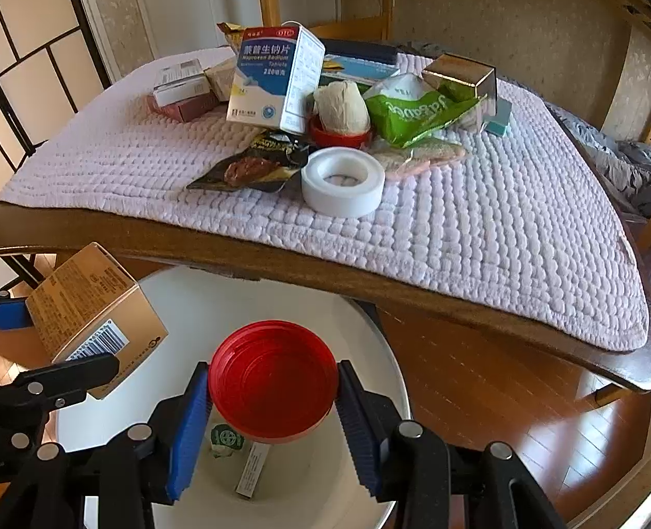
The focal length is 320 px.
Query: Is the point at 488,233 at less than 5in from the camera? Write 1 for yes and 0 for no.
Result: 0
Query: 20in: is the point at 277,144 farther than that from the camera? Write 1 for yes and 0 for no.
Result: 0
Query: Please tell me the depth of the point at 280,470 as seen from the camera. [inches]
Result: around 13.6in
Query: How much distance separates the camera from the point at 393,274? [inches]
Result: around 6.3in
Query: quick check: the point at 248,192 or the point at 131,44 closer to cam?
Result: the point at 248,192
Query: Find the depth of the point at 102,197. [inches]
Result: around 7.5in
